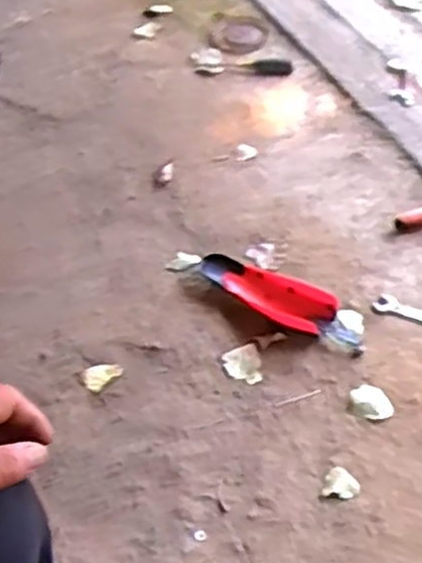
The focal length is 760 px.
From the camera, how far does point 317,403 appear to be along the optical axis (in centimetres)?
110.6

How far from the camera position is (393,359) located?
1.156 m

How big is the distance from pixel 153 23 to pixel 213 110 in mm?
358

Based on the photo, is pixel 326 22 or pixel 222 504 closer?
pixel 222 504

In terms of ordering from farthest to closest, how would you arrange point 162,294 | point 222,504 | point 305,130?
1. point 305,130
2. point 162,294
3. point 222,504

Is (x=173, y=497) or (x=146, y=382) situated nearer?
(x=173, y=497)

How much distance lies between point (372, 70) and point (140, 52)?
0.519 metres

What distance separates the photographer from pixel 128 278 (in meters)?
1.278

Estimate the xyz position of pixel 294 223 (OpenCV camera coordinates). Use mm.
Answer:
(148, -101, 1371)

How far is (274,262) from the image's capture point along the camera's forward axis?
1311mm

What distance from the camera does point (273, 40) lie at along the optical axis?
1721mm

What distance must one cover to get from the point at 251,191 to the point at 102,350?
1.427 feet

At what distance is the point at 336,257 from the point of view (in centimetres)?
130.6

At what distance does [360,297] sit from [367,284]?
0.035 metres

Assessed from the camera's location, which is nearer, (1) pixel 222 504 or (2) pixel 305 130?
(1) pixel 222 504

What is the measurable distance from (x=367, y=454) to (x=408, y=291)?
31.9 centimetres

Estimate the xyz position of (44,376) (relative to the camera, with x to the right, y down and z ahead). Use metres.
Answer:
(-0.249, 0.142, 1.125)

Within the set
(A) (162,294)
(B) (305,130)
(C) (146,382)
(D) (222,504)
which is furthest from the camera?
(B) (305,130)

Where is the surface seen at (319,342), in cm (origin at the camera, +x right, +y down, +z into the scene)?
(16.7, 9.4, 117.8)

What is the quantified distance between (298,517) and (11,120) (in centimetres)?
101.4

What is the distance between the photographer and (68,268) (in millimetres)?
1292

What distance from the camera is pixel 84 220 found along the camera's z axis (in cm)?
139.1

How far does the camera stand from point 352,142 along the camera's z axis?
149.8cm
